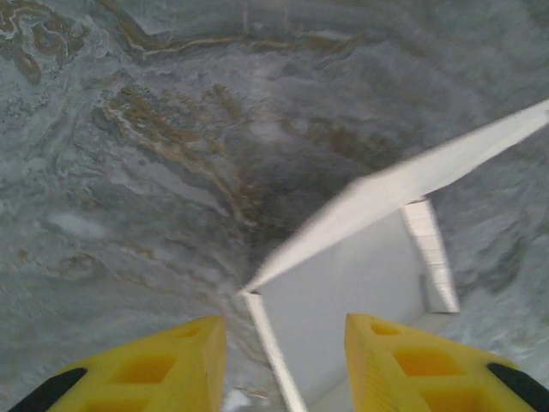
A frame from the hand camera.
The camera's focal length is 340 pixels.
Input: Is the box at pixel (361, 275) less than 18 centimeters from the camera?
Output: No.
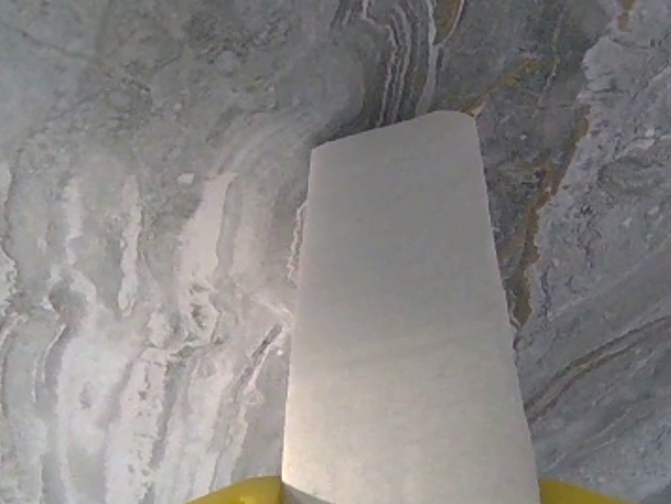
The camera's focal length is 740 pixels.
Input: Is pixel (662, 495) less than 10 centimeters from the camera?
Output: No.
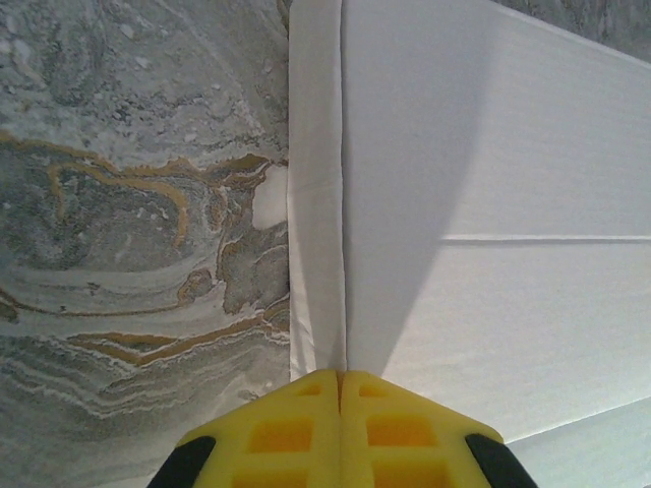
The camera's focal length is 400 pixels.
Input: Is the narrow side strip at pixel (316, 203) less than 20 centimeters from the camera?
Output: Yes.
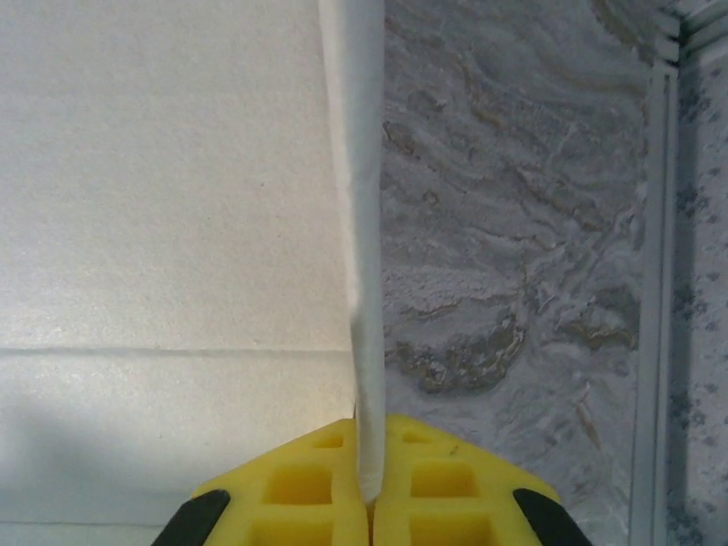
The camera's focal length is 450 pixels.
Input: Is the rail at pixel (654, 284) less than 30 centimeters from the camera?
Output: No.
